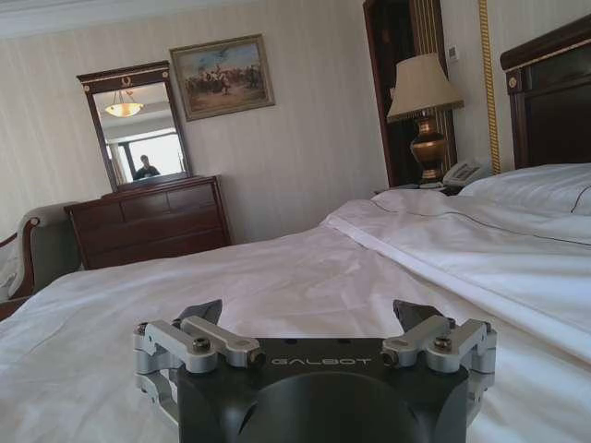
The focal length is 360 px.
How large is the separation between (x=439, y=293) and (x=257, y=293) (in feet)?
1.210

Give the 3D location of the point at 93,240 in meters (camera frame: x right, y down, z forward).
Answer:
(-1.506, 0.128, 2.742)

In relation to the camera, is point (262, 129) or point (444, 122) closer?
point (444, 122)

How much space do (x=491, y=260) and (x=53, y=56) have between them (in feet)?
11.694

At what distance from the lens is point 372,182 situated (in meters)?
3.447

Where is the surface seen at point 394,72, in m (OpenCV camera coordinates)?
(0.902, -1.321, 3.141)

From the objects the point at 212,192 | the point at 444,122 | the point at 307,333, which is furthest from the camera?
the point at 212,192

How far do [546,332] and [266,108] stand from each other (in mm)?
3052

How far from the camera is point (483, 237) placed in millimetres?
674

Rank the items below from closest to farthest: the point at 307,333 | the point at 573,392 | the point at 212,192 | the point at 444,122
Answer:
1. the point at 573,392
2. the point at 307,333
3. the point at 444,122
4. the point at 212,192

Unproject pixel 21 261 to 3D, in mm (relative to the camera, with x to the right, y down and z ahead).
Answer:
(-1851, 262, 2460)

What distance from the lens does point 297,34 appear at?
3.152 meters

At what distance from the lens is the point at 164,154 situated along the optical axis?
312.9cm

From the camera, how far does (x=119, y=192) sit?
3100 millimetres

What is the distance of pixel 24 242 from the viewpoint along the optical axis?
244.4 cm

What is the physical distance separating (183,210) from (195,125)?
33.08 inches

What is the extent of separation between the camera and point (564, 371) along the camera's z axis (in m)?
0.382

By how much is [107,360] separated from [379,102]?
10.238 feet

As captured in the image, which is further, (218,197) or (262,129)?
(262,129)

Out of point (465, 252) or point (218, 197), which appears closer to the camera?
point (465, 252)

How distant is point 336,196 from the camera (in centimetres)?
342.4

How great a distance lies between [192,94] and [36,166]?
1453 mm

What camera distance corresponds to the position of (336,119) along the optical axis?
3.311 meters
